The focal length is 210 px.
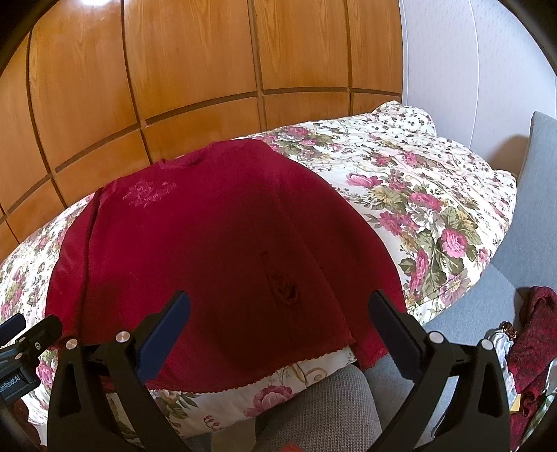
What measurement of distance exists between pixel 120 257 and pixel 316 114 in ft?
2.50

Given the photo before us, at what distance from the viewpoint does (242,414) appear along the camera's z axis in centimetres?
15.4

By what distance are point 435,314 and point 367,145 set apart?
18.21 inches

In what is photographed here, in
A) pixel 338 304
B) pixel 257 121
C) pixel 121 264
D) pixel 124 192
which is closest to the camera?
pixel 338 304

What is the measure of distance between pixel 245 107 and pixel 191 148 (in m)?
0.22

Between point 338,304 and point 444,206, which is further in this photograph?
point 444,206

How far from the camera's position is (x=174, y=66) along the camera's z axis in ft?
1.38

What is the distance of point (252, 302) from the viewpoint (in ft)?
0.59

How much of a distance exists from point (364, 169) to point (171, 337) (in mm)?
423

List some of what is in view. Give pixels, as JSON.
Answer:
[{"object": "dark red cloth", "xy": [529, 348]}, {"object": "grey cushion", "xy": [536, 209]}]

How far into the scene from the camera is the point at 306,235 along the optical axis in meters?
0.23

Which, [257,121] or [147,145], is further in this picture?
[257,121]

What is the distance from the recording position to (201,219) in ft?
0.90

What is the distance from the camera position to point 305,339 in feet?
0.50

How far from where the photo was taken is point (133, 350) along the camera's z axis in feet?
0.19

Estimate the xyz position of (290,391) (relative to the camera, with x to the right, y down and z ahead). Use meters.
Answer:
(0.013, 0.162, 0.175)

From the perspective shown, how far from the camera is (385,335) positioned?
0.272 ft

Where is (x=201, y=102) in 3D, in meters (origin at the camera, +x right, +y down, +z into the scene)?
(-0.232, -0.396, 0.531)
